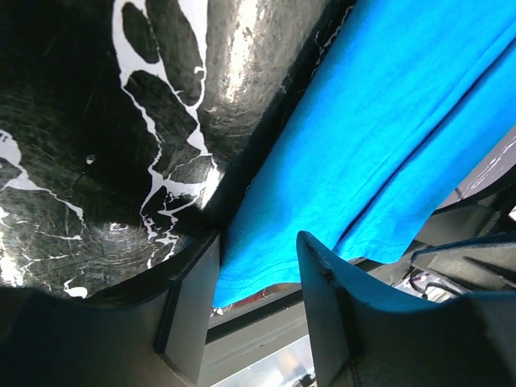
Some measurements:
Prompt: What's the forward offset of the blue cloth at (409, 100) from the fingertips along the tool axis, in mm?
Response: Looking down the gripper's axis, the fingertips are behind the blue cloth at (409, 100) by 45 mm.

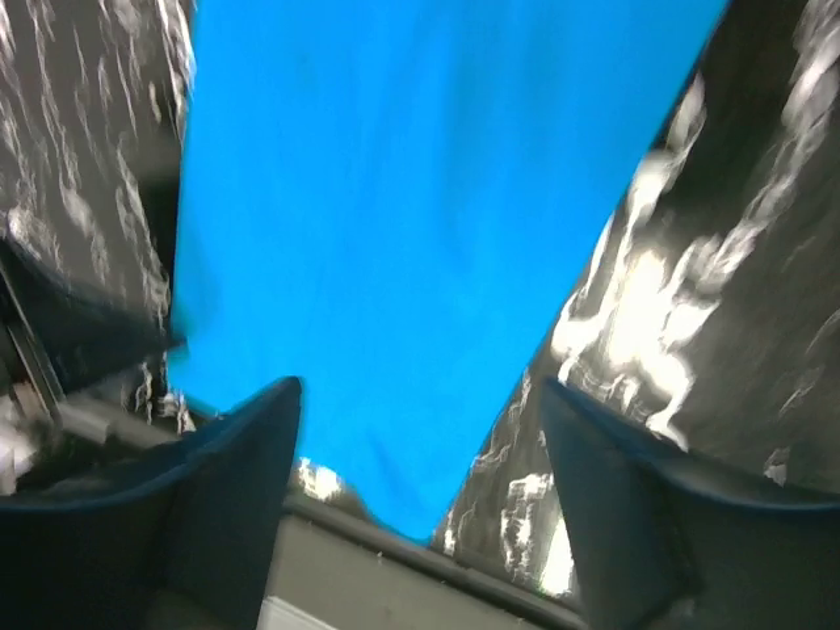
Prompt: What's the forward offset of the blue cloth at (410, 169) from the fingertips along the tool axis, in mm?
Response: Looking down the gripper's axis, the fingertips are behind the blue cloth at (410, 169) by 125 mm.

